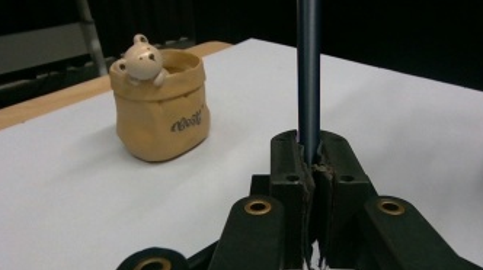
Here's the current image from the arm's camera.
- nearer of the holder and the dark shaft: dark shaft
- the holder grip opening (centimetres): 7
